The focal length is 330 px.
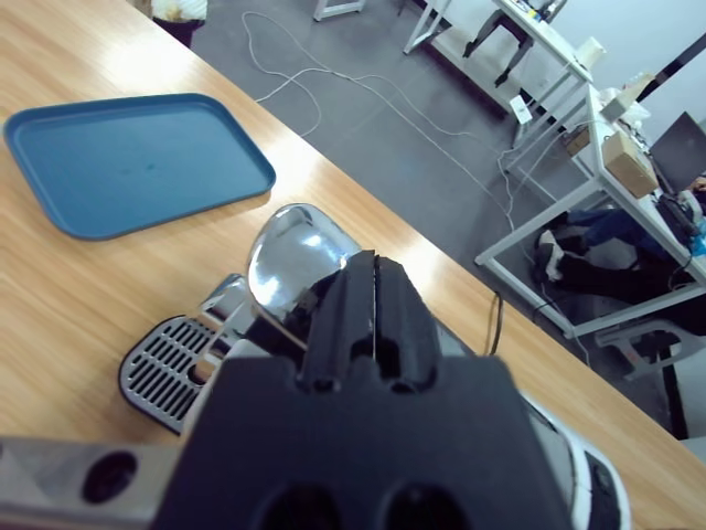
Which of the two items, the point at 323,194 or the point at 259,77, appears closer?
the point at 323,194

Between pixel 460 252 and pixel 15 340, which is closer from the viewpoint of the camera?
pixel 15 340

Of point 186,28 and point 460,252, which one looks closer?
point 186,28

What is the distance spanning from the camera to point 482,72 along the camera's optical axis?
10.454ft

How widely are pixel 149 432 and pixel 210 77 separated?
1.544 feet

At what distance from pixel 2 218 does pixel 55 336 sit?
4.75 inches

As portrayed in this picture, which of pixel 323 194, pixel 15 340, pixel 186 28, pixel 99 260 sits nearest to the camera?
pixel 15 340

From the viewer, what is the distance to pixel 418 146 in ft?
7.154

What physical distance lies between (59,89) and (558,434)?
553mm

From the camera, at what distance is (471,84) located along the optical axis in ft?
10.600

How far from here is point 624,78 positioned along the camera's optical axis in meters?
3.286

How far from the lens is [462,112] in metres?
2.804

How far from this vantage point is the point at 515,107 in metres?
2.725

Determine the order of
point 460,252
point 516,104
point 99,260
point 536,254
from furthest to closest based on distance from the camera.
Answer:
point 516,104 > point 536,254 > point 460,252 > point 99,260

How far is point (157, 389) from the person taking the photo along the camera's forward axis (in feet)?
0.824

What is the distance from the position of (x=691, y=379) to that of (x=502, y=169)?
1.971 meters

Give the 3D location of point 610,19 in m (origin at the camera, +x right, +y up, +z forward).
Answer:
(2.394, 2.522, 3.034)

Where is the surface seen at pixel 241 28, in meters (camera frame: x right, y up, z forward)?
(-0.698, 1.455, 1.866)

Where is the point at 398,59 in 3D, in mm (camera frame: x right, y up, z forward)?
(302, 1836, 2705)

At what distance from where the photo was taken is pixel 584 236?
2.020 meters

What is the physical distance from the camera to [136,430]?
252 mm

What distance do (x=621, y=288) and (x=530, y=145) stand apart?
5.772ft

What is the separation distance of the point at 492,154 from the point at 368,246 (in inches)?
104.96
